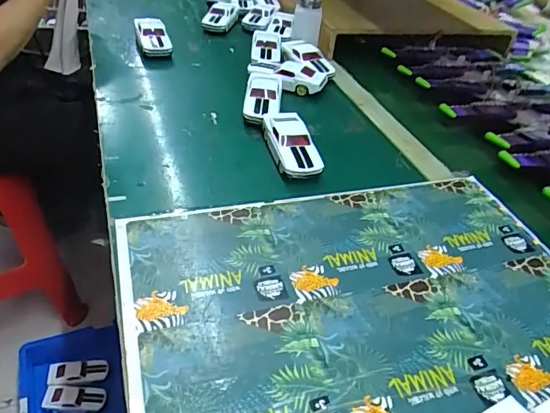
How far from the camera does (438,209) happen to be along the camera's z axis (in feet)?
1.800

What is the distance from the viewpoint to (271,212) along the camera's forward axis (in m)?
0.525

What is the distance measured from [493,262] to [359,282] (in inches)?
6.08

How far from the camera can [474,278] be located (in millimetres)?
468

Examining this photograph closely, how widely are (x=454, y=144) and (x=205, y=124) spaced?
1.438 ft

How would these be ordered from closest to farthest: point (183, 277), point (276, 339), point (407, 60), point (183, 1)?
point (276, 339) < point (183, 277) < point (407, 60) < point (183, 1)

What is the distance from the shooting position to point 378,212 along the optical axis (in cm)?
53.6

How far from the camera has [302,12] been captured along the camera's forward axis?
0.820 m

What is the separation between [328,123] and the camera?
699 millimetres

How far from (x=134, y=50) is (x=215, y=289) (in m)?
0.637

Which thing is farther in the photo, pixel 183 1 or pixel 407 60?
pixel 183 1

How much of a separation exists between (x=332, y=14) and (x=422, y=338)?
0.650 meters

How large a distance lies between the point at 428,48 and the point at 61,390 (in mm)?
1101

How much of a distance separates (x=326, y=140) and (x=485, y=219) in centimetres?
22.9

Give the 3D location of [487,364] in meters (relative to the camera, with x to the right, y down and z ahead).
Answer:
(0.180, 0.134, 0.390)

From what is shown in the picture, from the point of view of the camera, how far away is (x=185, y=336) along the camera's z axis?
1.268ft

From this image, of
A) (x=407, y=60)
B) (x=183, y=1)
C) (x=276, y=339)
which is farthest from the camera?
(x=183, y=1)

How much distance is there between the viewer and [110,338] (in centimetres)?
114.5

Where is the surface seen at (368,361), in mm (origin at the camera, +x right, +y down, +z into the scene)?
(78, 128, 383)

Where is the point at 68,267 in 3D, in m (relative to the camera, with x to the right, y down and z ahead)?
(-0.566, 0.166, 1.264)

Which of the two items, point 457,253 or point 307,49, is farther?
point 307,49

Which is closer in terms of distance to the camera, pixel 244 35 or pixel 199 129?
pixel 199 129

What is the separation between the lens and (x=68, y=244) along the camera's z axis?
4.077 feet
